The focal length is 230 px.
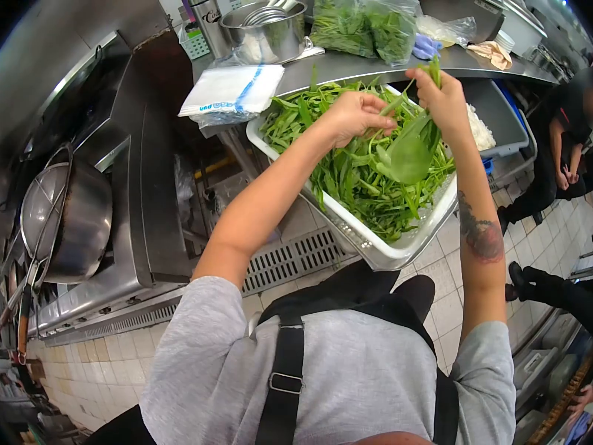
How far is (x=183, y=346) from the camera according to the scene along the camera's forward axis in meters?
0.155

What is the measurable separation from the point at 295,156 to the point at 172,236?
0.500 meters

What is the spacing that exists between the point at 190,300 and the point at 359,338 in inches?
7.77

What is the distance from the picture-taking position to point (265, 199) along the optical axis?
29.4cm

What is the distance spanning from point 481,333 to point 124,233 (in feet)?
2.193

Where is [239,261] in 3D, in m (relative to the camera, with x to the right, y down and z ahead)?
(-0.077, 0.052, 0.298)

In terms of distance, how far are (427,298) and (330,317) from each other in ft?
1.699

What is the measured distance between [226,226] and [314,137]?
0.164 m

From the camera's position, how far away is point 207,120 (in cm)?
39.8

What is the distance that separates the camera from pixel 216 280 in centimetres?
24.6

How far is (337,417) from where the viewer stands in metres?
0.138

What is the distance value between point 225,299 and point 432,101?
1.179 feet

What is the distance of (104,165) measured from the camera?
0.483m

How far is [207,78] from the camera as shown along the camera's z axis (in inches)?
17.13

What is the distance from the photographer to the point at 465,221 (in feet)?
0.860

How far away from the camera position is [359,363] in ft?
0.685

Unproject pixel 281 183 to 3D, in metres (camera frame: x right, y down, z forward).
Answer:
(-0.019, -0.051, 0.291)

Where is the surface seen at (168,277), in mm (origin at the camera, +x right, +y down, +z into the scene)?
(-318, 133, 490)
